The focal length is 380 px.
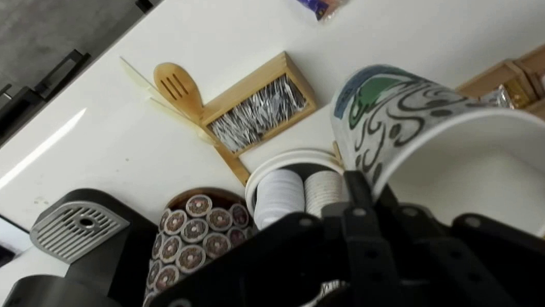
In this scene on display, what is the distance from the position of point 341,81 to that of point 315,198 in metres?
0.217

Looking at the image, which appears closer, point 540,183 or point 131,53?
point 540,183

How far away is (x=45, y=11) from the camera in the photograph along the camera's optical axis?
4.763 ft

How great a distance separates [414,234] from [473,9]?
60.4 centimetres

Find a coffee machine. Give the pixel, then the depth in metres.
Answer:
(79, 264), 0.805 metres

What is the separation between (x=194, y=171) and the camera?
0.754m

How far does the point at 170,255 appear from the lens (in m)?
0.653

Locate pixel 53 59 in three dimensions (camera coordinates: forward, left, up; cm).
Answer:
(156.2, 86.8, 37.2)

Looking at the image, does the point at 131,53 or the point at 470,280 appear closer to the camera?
the point at 470,280

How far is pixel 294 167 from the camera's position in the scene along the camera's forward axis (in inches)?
28.64

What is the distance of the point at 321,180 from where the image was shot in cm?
71.8

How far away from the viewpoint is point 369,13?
1.923 ft

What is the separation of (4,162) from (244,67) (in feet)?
1.597

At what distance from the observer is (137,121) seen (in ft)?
2.253

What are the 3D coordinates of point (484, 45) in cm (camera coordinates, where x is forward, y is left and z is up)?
(62.5, -35.8, 18.3)

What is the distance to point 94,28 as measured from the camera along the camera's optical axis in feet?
4.905

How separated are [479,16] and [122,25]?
130.0 centimetres

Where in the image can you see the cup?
(393, 110)

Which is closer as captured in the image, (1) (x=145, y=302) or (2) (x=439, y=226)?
(2) (x=439, y=226)
